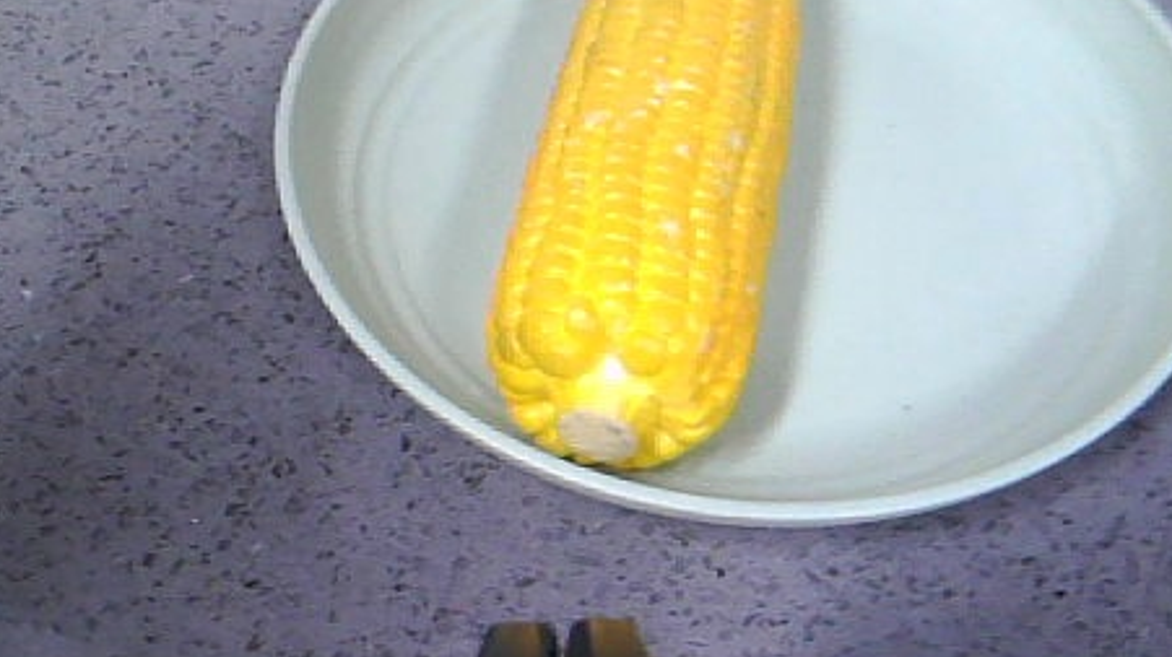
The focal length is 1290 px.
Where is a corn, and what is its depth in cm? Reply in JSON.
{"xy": [624, 318], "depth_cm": 21.4}
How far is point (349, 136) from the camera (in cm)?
27.8
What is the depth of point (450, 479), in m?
0.24
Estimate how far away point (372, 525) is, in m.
0.24
